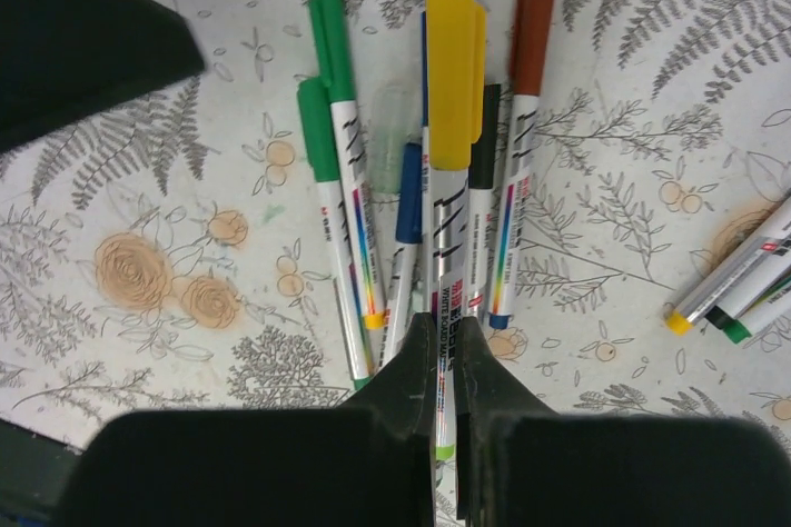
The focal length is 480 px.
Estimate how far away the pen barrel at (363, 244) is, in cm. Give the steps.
Physical span ≈ 9.9 cm
Edge pixels: (343, 101), (376, 329)
Apparent span = sqrt((376 - 343)^2 + (329 - 101)^2) = 230 px
Depth = focal length * physical span / apparent span = 480 * 9.9 / 230 = 20.7 cm
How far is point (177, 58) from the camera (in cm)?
10.4
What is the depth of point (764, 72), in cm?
18.8
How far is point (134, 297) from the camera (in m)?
0.236
